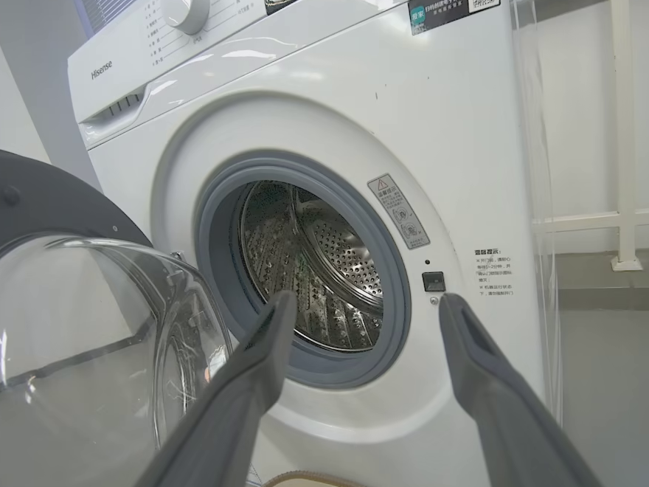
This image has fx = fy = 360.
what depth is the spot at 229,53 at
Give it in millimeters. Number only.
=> 362
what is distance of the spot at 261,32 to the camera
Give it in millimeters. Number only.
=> 336
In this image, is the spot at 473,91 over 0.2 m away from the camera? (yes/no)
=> yes
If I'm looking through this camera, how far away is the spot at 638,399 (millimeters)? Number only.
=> 647
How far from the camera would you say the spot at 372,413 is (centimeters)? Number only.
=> 48.3
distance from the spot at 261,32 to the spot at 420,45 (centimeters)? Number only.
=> 15.1
